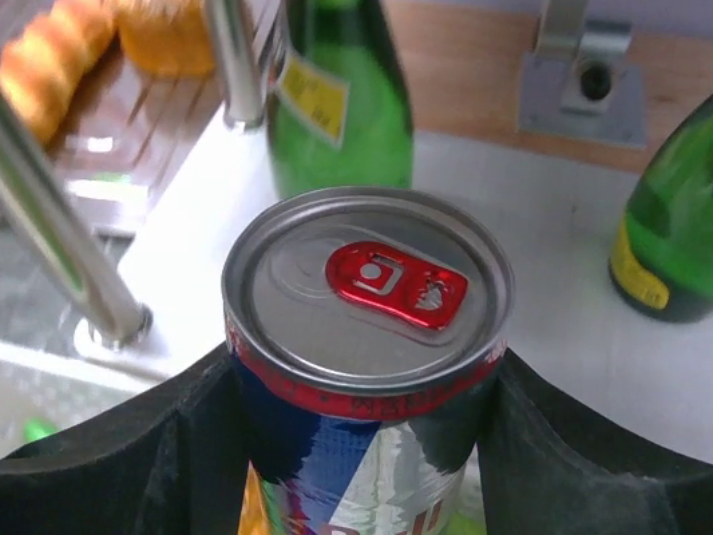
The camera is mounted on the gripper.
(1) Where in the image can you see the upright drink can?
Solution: column 368, row 286
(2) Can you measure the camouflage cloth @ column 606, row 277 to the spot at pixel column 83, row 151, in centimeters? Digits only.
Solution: No camouflage cloth in this image
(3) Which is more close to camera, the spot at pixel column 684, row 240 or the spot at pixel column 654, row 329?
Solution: spot at pixel column 684, row 240
